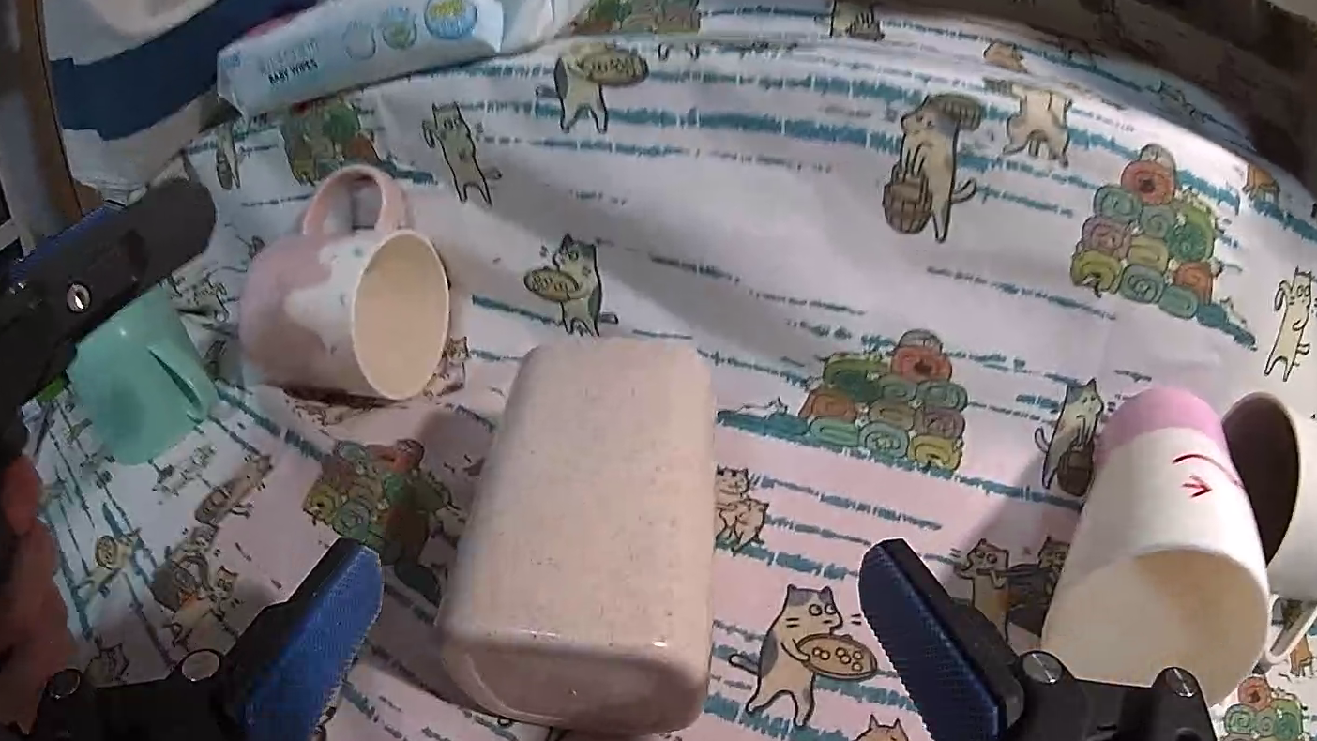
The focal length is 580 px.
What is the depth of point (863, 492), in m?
0.210
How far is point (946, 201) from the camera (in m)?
0.177
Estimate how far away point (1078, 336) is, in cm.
17.7
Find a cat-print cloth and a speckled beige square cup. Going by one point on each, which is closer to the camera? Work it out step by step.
Cat-print cloth: at (927, 244), depth ≈ 18.9 cm
Speckled beige square cup: at (577, 596), depth ≈ 11.8 cm
Comparison: 11.8 < 18.9
Closer: speckled beige square cup
